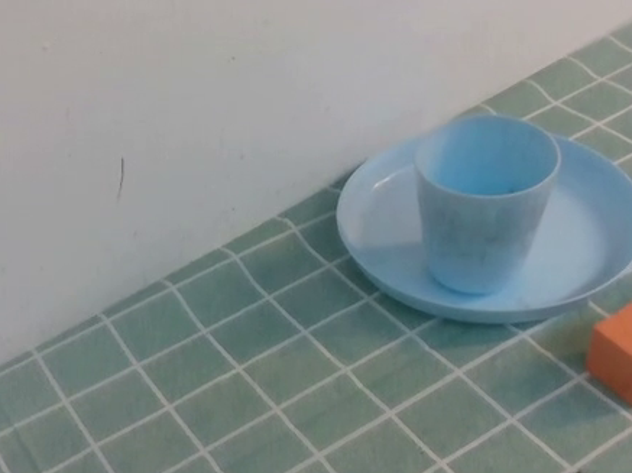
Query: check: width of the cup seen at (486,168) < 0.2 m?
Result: Yes.
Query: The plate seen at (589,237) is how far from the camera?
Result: 0.573 m.
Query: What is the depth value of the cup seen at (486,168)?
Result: 0.543 m.
